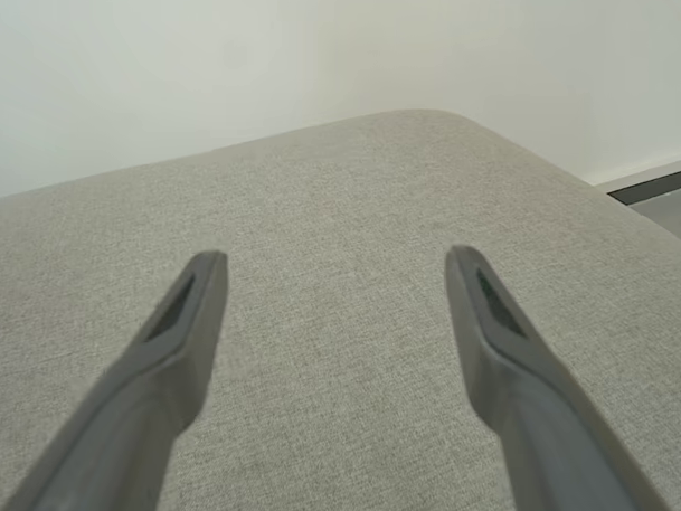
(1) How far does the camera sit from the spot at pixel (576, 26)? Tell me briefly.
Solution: About 72.7 cm from the camera.
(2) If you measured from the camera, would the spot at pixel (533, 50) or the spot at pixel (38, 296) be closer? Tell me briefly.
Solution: Closer: the spot at pixel (38, 296)
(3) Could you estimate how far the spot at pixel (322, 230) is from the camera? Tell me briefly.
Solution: 33.6 cm, roughly.
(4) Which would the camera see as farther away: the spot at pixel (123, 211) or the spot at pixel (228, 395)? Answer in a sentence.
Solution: The spot at pixel (123, 211) is the farther one.
